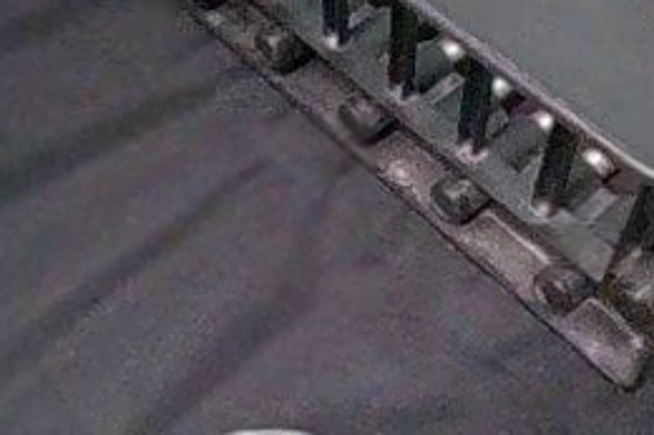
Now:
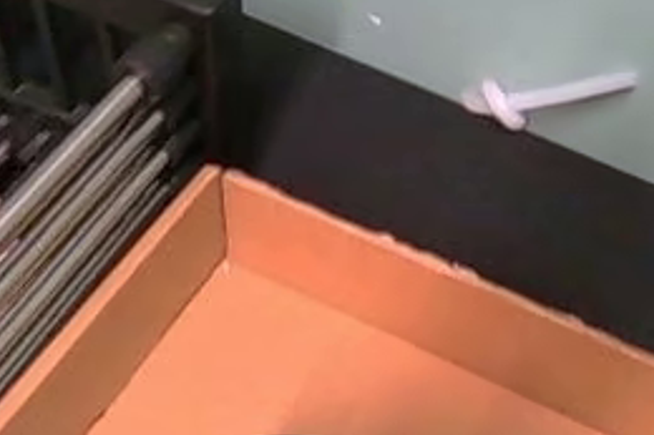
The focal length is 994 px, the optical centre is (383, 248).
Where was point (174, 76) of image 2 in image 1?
out of view
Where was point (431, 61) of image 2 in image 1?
out of view
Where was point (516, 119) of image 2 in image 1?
out of view
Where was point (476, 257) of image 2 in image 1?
out of view
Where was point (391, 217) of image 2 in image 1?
out of view
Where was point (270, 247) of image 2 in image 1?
out of view
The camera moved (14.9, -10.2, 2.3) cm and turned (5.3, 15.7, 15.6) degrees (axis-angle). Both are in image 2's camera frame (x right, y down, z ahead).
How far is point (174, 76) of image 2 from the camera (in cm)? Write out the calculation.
Same point in image 1: out of view, so can't triangulate
Depth ≈ 26.5 cm
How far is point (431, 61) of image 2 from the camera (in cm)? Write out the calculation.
Same point in image 1: out of view, so can't triangulate
Depth ≈ 37.9 cm
